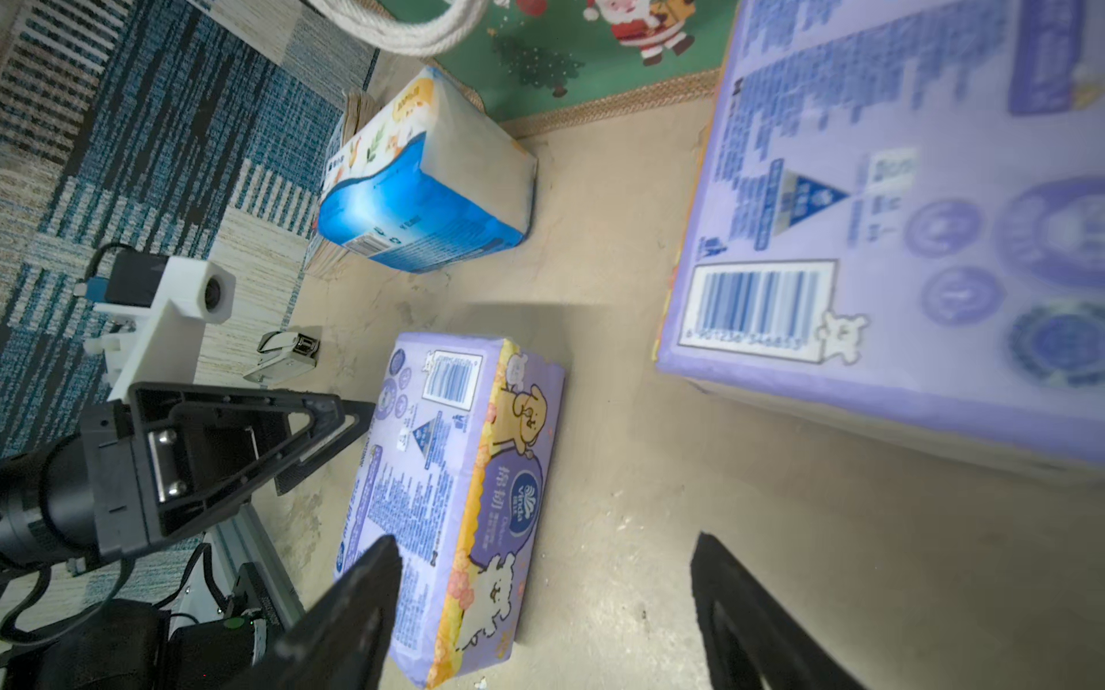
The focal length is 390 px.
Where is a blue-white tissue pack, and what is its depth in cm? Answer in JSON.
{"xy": [427, 183], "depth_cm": 20.6}
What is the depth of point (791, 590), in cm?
13.2
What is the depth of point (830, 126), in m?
0.103
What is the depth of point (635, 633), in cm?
15.9
